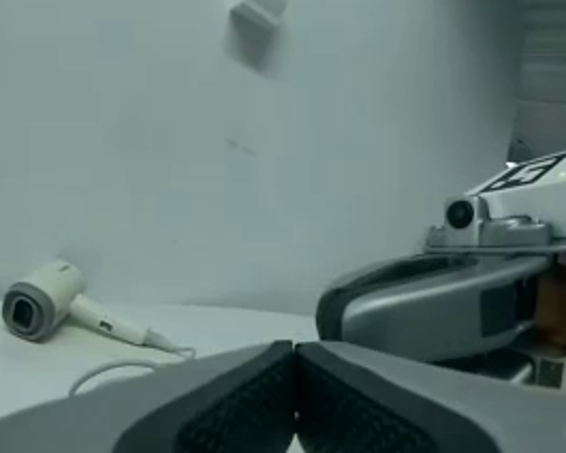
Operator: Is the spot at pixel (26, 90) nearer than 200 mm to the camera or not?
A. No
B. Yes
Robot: A. No
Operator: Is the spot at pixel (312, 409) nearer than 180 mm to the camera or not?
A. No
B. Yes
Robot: B. Yes
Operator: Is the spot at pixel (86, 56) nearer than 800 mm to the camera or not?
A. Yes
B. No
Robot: A. Yes
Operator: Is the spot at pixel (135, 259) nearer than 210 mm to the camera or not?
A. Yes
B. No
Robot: B. No
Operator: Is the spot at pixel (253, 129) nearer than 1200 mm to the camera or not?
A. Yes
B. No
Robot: A. Yes
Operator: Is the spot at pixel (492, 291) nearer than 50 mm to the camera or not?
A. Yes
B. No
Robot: B. No
